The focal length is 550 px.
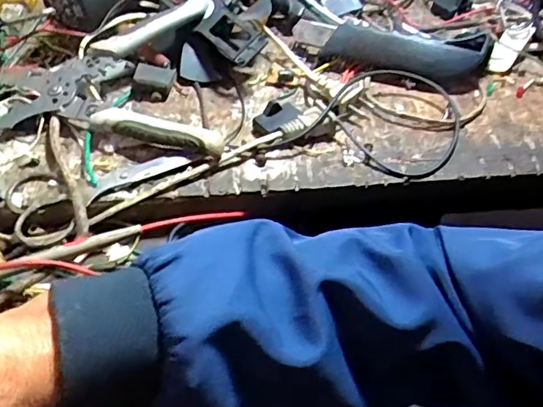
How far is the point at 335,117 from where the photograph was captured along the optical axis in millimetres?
405

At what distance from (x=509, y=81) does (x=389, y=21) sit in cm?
13.0

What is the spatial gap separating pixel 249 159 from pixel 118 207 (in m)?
0.098

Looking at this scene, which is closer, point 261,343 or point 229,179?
point 261,343

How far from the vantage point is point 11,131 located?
41.0 cm

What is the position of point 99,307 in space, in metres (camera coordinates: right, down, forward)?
(-0.079, 0.048, 0.253)

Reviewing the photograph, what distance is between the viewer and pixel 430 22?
1.704 ft

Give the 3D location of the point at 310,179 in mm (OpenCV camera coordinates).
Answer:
(28, -17, 390)

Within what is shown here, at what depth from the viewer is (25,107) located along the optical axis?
16.48 inches

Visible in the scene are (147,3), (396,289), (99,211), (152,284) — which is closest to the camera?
(152,284)

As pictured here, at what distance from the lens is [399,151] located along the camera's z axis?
408 mm

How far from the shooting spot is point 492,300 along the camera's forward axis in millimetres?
293

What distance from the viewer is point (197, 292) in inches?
10.29

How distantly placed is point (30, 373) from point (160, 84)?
264 millimetres

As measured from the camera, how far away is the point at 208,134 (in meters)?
0.387

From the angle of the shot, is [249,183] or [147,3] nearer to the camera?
[249,183]

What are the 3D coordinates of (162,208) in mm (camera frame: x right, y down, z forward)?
(-76, 4, 383)

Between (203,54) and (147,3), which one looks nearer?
(203,54)

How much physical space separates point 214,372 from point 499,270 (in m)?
0.163

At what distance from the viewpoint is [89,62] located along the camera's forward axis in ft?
1.400

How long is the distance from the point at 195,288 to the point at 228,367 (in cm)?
4.1

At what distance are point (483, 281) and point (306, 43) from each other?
0.864 ft

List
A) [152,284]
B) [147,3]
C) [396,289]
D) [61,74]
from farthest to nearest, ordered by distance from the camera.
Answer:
[147,3]
[61,74]
[396,289]
[152,284]
